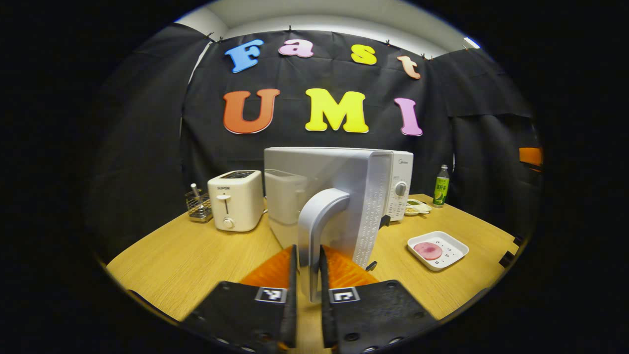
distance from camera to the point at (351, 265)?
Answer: 10 cm
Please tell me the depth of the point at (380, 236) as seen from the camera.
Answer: 36 cm
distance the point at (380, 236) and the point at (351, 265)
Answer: 32 cm
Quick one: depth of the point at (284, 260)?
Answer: 11 cm
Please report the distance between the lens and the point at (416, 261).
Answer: 24 cm
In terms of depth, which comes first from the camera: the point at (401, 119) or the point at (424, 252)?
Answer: The point at (424, 252)
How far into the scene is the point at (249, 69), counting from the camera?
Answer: 64 cm
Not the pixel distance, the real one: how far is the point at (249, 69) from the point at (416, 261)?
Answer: 114 cm
